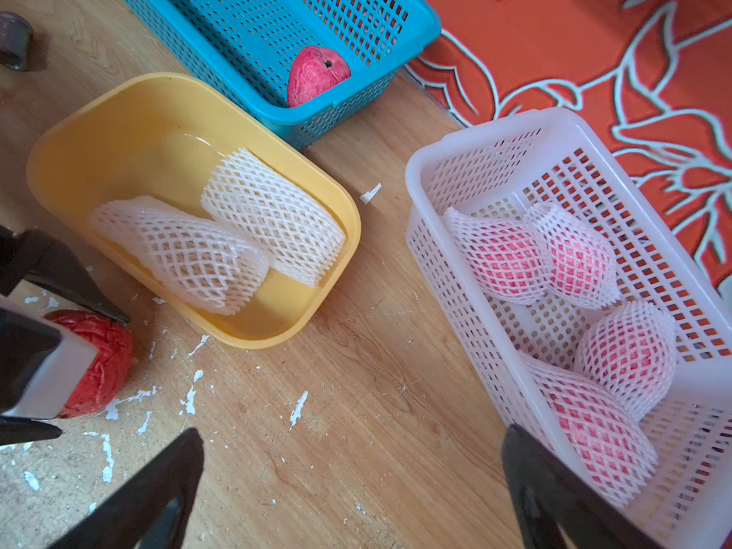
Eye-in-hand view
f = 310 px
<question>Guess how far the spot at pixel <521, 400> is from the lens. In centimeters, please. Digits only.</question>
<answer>25.0</answer>
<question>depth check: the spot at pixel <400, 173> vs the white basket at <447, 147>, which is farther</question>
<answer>spot at pixel <400, 173></answer>
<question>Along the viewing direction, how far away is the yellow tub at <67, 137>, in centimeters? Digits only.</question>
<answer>23.5</answer>
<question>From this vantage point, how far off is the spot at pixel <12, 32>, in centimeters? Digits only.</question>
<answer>28.5</answer>
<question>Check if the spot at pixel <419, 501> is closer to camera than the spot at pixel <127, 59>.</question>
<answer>yes</answer>
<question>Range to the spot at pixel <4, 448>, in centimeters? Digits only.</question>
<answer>21.1</answer>
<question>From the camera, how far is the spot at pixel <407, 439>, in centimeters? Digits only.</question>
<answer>29.7</answer>
